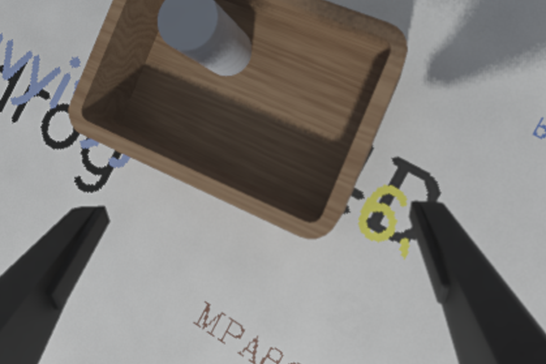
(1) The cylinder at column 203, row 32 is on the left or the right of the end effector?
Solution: left
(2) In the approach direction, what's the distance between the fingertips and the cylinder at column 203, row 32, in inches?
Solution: about 1.6in
